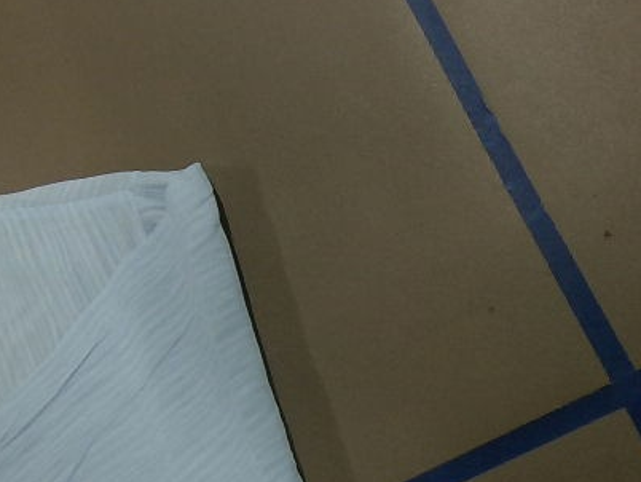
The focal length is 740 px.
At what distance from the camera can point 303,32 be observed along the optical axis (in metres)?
0.36

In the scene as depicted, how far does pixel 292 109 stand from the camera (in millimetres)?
355

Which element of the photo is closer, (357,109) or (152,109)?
(357,109)

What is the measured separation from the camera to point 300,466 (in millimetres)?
314

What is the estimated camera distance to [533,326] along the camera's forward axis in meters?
0.29

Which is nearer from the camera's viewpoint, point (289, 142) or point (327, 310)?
point (327, 310)

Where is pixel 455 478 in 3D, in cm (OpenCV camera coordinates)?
(5.4, 9.5, 28.8)

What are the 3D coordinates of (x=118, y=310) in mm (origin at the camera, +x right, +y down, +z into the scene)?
(-97, 34, 365)

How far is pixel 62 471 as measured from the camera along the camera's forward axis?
0.36 meters

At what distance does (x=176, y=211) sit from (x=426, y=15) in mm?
149

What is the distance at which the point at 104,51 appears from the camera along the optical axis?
0.41 metres

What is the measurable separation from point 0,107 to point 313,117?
19.0cm

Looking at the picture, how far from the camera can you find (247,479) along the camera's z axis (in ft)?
1.01

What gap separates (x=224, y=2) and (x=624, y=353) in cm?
25.6

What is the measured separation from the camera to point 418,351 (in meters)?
0.30

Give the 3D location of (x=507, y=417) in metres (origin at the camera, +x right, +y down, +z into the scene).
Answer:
(0.074, 0.070, 0.286)

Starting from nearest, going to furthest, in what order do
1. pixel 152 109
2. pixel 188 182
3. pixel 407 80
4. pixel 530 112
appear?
pixel 530 112 < pixel 407 80 < pixel 188 182 < pixel 152 109

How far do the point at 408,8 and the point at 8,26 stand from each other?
0.24 meters

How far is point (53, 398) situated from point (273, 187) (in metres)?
0.15

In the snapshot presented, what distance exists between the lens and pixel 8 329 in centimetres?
39.1

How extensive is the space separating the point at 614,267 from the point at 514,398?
6.5 centimetres

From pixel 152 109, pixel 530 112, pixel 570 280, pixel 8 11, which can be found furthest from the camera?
pixel 8 11

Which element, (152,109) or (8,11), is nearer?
(152,109)
